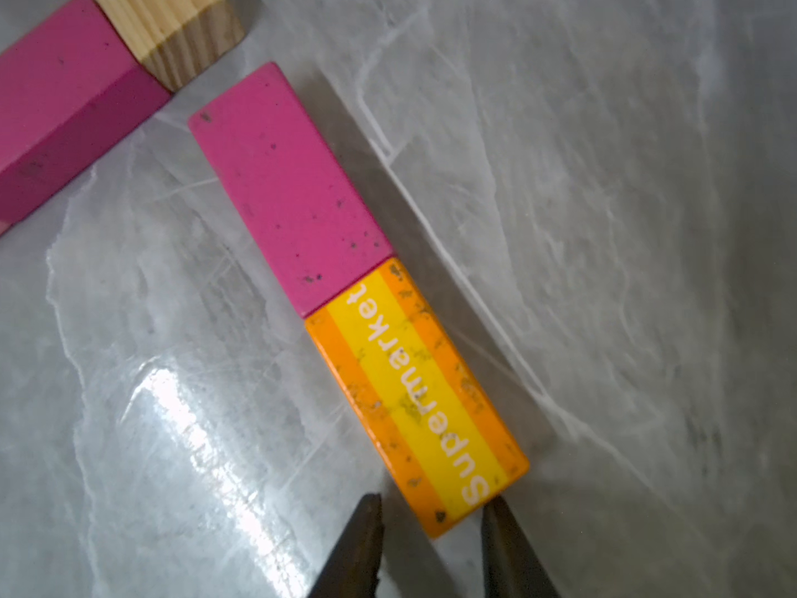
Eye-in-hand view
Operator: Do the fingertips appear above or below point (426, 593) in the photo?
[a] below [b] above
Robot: [b]
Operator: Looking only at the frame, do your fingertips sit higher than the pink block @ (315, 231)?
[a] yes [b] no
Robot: [b]
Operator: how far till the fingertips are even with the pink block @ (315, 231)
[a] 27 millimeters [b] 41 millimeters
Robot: [a]
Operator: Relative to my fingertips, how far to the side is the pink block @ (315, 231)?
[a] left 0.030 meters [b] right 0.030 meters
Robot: [a]
